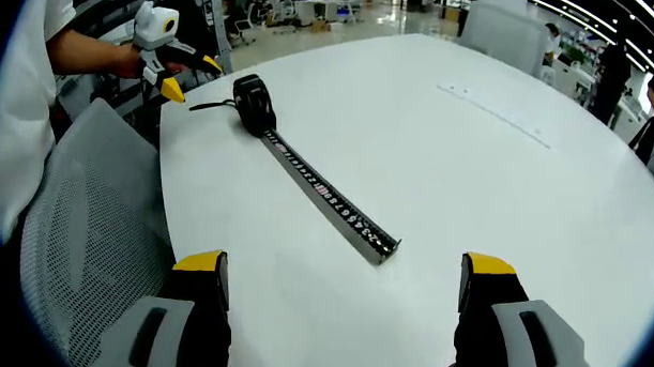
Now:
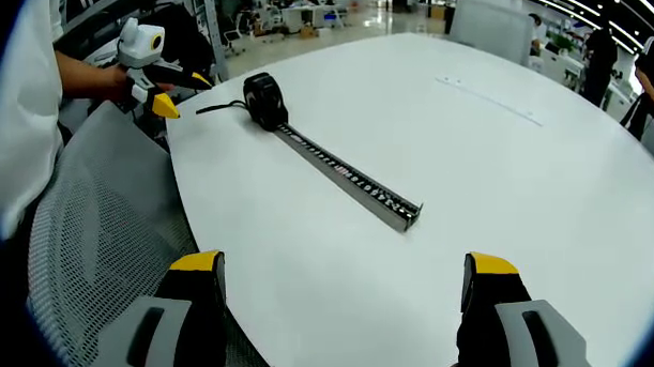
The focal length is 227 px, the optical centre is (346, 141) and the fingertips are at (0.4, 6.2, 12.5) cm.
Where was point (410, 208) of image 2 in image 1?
[388, 241]
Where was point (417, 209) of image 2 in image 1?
[395, 243]
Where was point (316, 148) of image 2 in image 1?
[299, 160]
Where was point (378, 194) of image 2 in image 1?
[356, 221]
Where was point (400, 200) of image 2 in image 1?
[378, 231]
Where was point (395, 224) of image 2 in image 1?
[370, 256]
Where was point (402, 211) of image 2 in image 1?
[379, 243]
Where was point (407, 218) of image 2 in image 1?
[382, 253]
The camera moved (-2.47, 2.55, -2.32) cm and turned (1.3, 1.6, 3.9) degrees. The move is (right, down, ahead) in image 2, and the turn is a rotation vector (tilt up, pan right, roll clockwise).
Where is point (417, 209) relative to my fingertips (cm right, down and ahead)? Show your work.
Same point in image 1: (395, 243)
Lens distortion: too large to triangulate
Depth by eye ~ 20.8 cm
Right of the camera ~ 7.0 cm
Down from the camera ~ 6.6 cm
From the fingertips = (right, down, depth) - fingertips = (7.0, 6.6, 20.8) - (0.4, 6.2, 12.5) = (6.6, 0.4, 8.3) cm
Would closing now pinch that exact spot? no
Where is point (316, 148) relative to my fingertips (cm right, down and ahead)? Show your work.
Same point in image 1: (299, 160)
Lens distortion: small
Without the rotation = (299, 160) rotated by (-1.3, -1.6, -3.9) degrees = (294, 169)
Parallax in x = 294 - 316 = -22 px
Pixels from centre = 294 - 346 = -52 px
Depth = (focal length * move right - pixels from centre * move ahead) / parallax = (227 * (-2.47) - (-52) * (-2.32)) / (-22) = (-560.69 - 120.64) / (-22) = -681.33 / (-22) = 31.0 cm
Right of the camera = (x - centre x) * depth / focal length = (316 - 346) * 31.0 / 227 = -4.1 cm
Down from the camera = (y - centre y) * depth / focal length = (148 - 141) * 31.0 / 227 = 1.0 cm
From the fingertips = (right, down, depth) - fingertips = (-4.1, 1.0, 31.0) - (0.4, 6.2, 12.5) = (-4.5, -5.2, 18.5) cm
Would closing now pinch that exact spot? no
